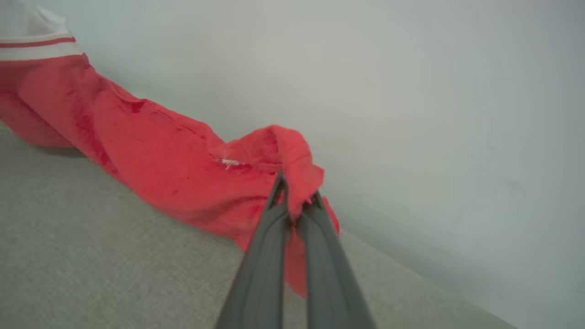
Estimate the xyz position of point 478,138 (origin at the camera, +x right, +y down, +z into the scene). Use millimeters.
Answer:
(233, -28, 272)

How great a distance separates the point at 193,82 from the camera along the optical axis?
432mm

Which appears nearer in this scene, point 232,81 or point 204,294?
point 204,294

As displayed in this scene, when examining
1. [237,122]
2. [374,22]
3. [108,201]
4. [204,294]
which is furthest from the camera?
[237,122]

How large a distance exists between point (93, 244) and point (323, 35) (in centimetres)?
32.9

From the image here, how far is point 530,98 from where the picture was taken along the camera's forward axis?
22.7cm

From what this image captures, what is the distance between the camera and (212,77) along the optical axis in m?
0.40

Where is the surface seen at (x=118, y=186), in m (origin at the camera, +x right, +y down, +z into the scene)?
(-0.179, 0.026, 0.228)

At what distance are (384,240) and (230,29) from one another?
0.46 meters

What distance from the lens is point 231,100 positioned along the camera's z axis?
16.25 inches

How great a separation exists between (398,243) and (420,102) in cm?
27.9

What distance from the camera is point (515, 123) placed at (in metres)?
0.25

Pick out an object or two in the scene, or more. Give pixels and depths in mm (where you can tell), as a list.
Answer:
- garment (160, 160)
- pale wall (434, 91): 266 mm

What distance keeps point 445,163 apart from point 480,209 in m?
0.09

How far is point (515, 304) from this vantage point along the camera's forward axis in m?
0.38

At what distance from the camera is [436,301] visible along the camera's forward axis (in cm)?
24.8

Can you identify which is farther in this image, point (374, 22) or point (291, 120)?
point (291, 120)

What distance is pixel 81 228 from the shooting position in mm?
189
